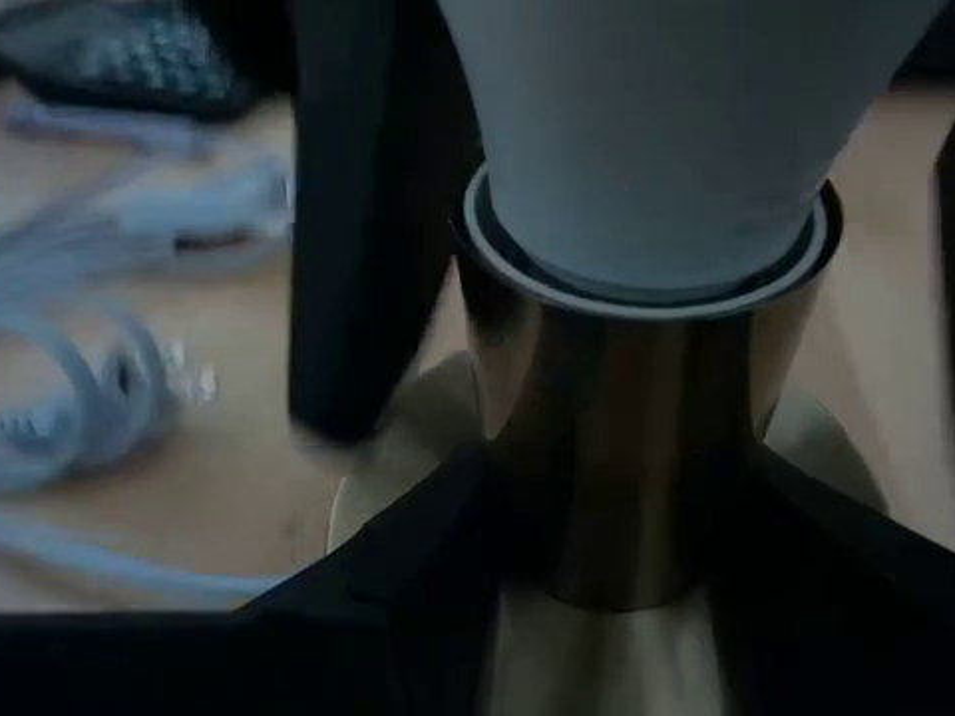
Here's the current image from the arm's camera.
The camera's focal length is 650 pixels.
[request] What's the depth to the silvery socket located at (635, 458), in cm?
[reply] 7.3 cm
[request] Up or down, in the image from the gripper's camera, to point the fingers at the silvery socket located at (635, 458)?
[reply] up
